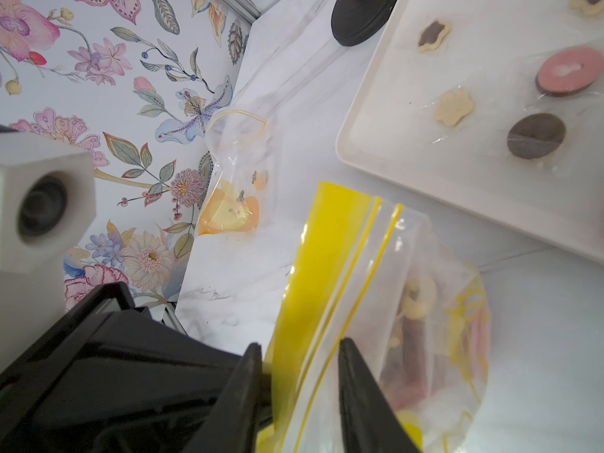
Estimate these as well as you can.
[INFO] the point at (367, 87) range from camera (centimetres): 30.1
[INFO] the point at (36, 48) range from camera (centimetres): 42.4
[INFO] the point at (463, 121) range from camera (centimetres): 22.2
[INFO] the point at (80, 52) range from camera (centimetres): 46.3
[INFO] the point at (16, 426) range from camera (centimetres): 7.2
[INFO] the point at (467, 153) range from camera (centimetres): 21.5
